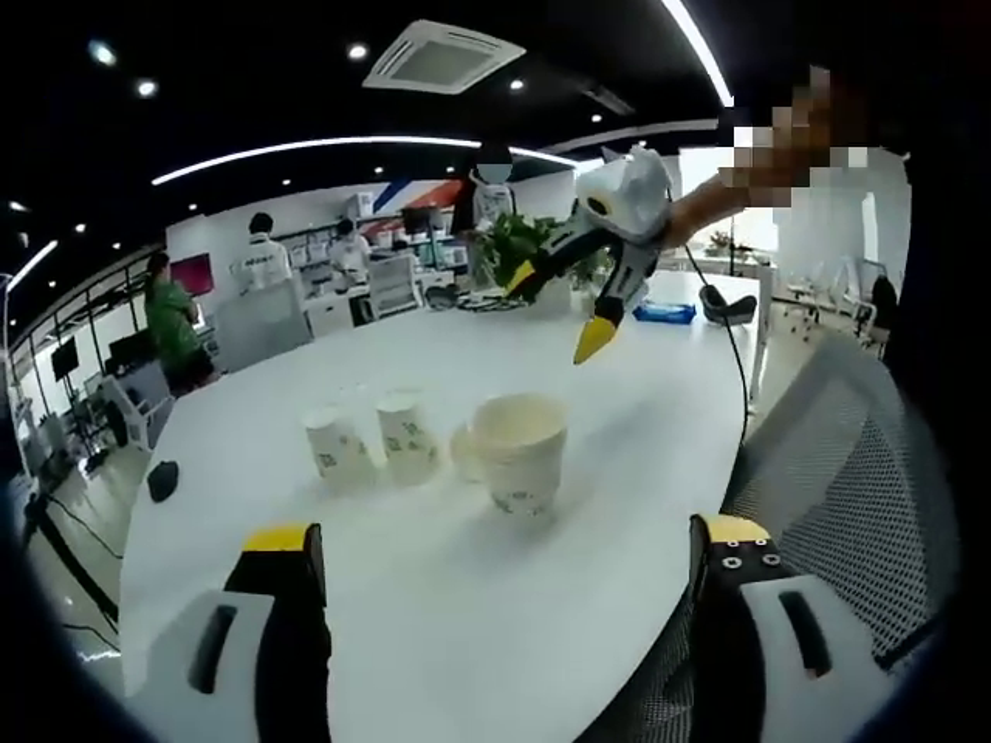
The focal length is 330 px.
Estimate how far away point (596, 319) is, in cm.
28.3
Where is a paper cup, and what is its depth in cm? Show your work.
Location: (517, 429)
Edges: (518, 395), (518, 513)
Apparent size = 513 - 395 = 118 px
True size ≈ 9.5 cm
Depth = focal length · true size / apparent size = 330 · 9.5 / 118 = 26.6 cm
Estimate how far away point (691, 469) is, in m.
0.286
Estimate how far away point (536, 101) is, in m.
3.262
